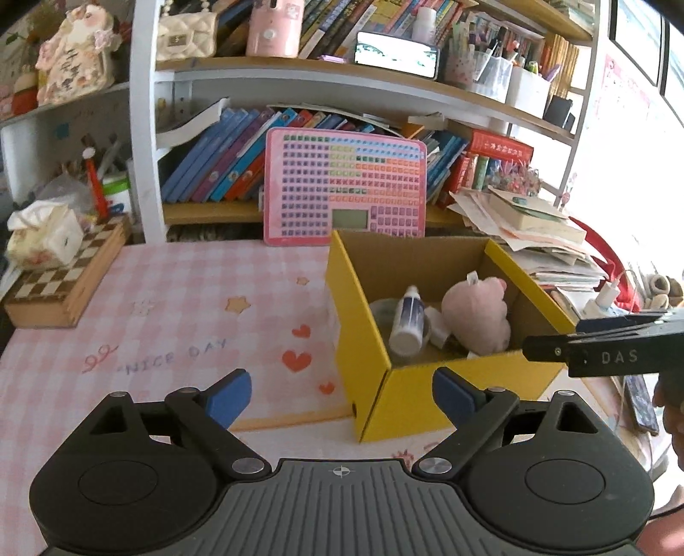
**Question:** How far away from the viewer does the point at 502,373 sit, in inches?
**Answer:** 10.2 in

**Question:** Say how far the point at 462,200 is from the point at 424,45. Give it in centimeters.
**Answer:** 34.6 cm

